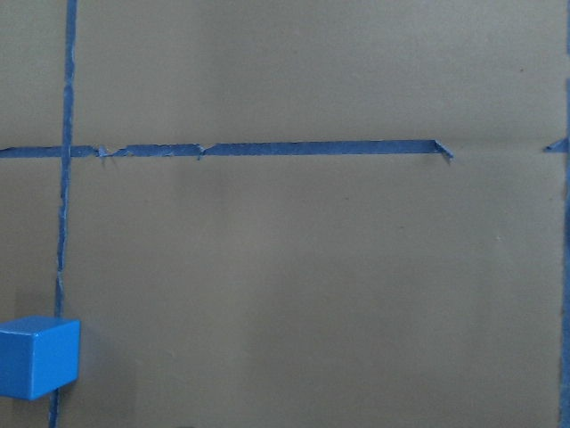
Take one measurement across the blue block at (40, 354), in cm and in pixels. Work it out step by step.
Actual size: about 6.5 cm
Edges: (40, 316), (40, 396)
Size in the image = 396 - 316 = 80 px
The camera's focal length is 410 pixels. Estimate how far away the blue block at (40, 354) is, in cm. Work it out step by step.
Distance = focal length * actual size / size in the image = 410 * 6.5 / 80 = 33.3 cm
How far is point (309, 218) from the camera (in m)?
0.31
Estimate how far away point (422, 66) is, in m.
0.30
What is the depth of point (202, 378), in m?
0.33
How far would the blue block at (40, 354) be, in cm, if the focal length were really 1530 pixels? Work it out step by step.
Distance = focal length * actual size / size in the image = 1530 * 6.5 / 80 = 124.3 cm
